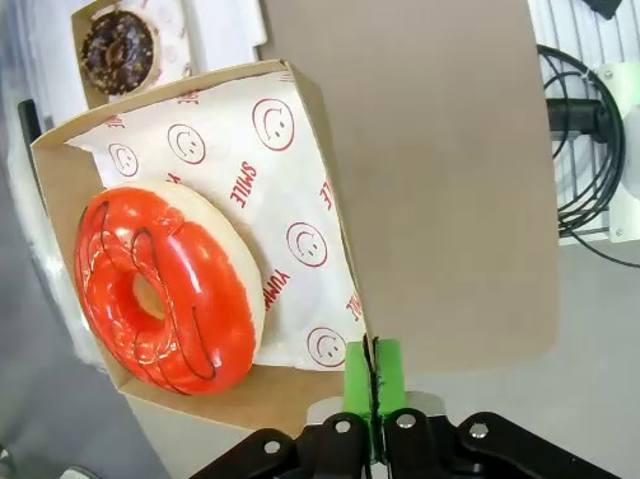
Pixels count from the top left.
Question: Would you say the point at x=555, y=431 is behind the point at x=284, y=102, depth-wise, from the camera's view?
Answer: Yes.

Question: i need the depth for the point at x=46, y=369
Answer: 2.11 metres.

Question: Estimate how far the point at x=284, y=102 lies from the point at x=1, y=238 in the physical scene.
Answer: 2.28 metres.

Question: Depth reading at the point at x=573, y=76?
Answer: 0.48 metres.

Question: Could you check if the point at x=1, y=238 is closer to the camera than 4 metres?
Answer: Yes.

